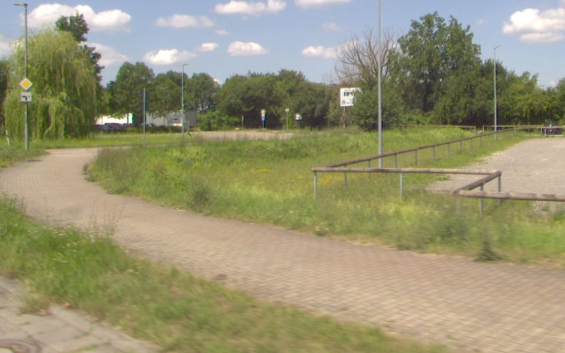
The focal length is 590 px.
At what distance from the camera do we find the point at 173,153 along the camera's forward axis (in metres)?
29.4

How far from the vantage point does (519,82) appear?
69.6 m

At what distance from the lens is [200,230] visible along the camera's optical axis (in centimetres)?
924

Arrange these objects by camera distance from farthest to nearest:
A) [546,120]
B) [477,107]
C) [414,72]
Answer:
[414,72]
[477,107]
[546,120]

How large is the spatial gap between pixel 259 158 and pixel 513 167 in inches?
523

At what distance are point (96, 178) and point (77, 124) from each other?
119ft

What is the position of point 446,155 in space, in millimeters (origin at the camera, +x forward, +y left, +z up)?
(34630, -9922, 1202)

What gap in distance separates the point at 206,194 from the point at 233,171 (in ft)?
56.4

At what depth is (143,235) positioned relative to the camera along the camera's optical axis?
8.81 metres

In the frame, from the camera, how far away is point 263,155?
32923mm

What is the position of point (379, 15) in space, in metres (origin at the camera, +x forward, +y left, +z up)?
(24.99, -4.24, 6.73)

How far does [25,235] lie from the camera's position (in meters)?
7.67

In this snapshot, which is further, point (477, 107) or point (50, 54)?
point (477, 107)

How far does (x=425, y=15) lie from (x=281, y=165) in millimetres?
53750

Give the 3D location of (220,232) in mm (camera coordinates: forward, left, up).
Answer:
(8973, 876, -778)

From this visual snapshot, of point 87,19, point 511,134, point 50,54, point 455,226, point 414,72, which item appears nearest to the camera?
point 455,226

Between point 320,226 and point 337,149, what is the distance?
27318 millimetres

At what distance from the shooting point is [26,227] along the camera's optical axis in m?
8.15

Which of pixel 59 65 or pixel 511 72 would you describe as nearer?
pixel 59 65

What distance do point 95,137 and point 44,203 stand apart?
1675 inches

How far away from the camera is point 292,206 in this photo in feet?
34.9

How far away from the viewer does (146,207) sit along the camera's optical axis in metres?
12.2
